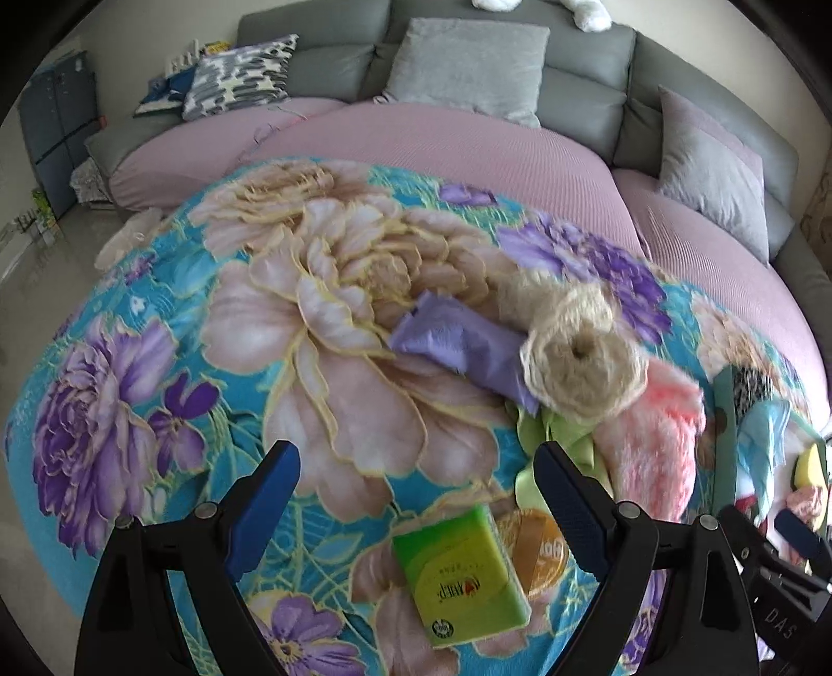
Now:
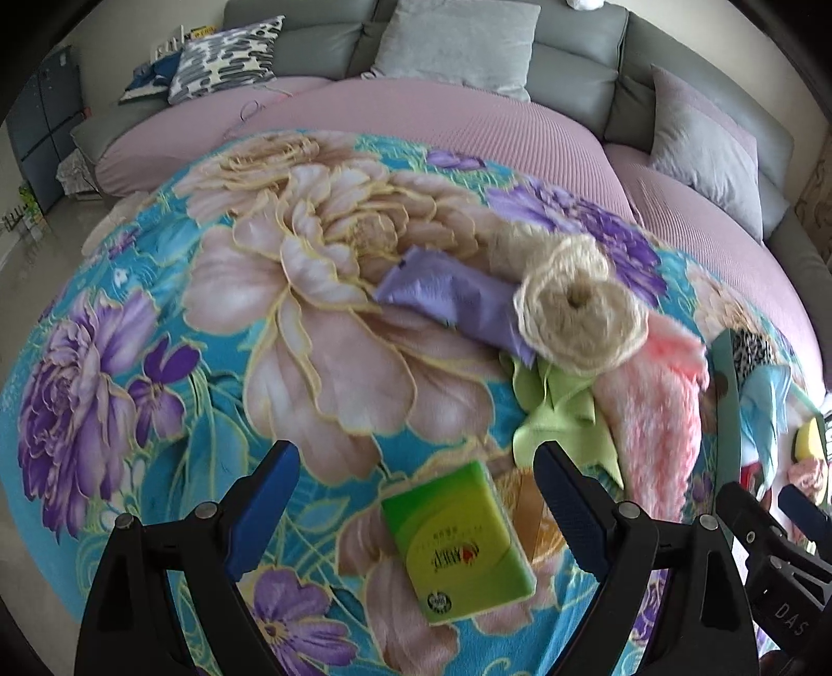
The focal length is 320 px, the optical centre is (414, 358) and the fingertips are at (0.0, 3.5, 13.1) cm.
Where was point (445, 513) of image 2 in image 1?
[450, 551]
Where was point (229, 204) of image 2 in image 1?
[245, 238]
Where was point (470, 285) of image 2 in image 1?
[480, 337]
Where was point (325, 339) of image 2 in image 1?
[341, 383]
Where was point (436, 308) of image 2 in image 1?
[446, 357]
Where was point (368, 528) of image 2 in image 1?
[380, 561]
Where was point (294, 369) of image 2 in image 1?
[311, 412]
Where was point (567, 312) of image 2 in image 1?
[571, 363]
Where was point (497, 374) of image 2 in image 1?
[503, 421]
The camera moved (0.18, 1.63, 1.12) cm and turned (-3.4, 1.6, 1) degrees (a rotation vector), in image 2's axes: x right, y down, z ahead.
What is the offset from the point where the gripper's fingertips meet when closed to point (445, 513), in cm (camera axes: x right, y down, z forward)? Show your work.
Same point in image 1: (450, 551)
Lens distortion: too large to triangulate
Depth ~ 11.6 cm
Right of the camera ~ 1.2 cm
Down from the camera ~ 6.1 cm
Offset = (right, down, depth) - fingertips = (1.2, 6.1, 11.6) - (0.0, 3.5, 13.1) = (1.2, 2.6, -1.5) cm
Is that point where the fingertips would close? no
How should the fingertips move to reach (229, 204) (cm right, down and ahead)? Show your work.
Same point in image 1: (245, 238)
Lens distortion: too large to triangulate
Depth ~ 23.5 cm
Right of the camera ~ -17.2 cm
Down from the camera ~ -14.2 cm
Offset = (right, down, depth) - fingertips = (-17.2, -14.2, 23.5) - (0.0, 3.5, 13.1) = (-17.2, -17.7, 10.4) cm
Is that point where the fingertips would close? no
